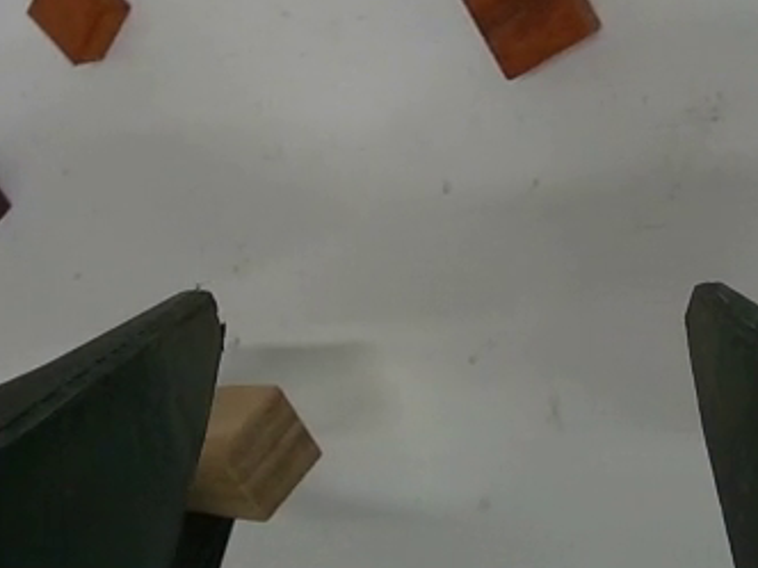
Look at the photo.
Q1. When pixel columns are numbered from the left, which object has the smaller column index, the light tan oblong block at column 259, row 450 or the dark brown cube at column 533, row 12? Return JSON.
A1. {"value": "the light tan oblong block"}

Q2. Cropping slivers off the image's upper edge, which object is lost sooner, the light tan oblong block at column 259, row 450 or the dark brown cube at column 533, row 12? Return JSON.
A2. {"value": "the dark brown cube"}

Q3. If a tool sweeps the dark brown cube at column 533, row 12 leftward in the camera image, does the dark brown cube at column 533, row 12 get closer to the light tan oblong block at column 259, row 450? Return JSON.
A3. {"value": "yes"}

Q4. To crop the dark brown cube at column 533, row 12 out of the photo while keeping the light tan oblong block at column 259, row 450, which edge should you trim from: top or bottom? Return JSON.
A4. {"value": "top"}

